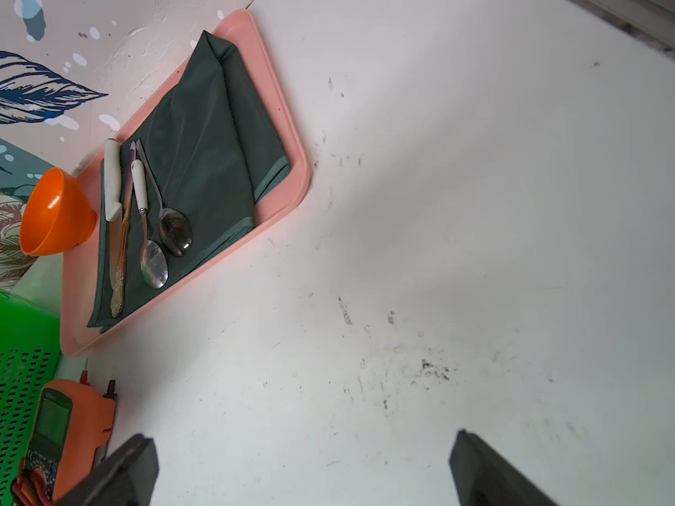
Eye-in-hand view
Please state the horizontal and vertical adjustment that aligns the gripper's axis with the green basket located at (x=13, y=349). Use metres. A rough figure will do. left 0.34 m and down 0.15 m
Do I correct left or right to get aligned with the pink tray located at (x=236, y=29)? left
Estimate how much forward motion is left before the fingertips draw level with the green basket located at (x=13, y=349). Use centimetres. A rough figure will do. 22 cm
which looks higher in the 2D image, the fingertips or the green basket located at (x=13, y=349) the green basket located at (x=13, y=349)
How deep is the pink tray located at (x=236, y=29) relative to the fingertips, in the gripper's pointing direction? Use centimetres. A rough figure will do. 38 cm
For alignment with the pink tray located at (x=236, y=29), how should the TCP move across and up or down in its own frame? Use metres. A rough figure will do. left 0.08 m and up 0.16 m
